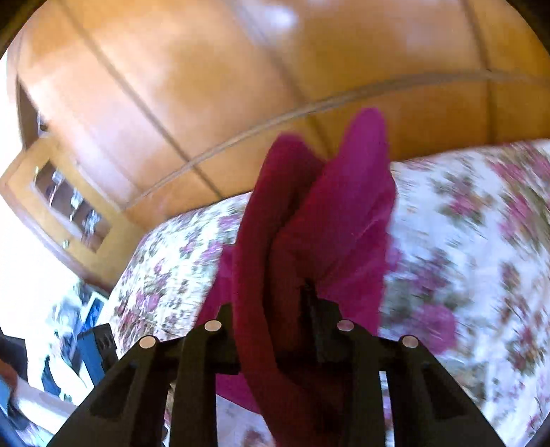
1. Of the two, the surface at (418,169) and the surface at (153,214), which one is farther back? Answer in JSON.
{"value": "surface at (153,214)"}
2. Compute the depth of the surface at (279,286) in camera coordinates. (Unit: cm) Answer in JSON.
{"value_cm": 9.3}
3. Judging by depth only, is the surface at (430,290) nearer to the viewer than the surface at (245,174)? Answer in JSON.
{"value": true}
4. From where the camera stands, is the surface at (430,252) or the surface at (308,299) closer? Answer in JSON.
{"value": "surface at (308,299)"}
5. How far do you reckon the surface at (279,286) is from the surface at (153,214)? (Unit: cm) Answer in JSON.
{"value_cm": 101.8}
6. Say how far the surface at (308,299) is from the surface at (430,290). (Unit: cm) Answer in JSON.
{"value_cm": 18.6}
